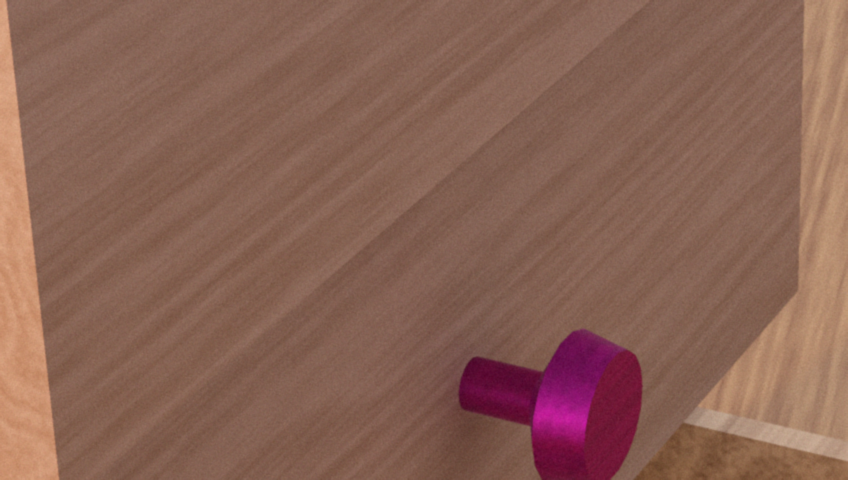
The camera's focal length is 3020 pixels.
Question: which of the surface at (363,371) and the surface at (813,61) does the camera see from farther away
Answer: the surface at (813,61)

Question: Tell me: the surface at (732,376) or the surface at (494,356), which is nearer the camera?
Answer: the surface at (494,356)

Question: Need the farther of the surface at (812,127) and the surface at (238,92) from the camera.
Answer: the surface at (812,127)

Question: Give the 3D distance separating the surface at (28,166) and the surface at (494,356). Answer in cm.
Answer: 20 cm

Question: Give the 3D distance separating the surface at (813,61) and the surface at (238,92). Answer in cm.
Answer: 109 cm

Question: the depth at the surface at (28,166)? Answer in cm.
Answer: 35 cm

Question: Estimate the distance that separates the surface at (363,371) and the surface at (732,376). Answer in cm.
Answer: 70 cm

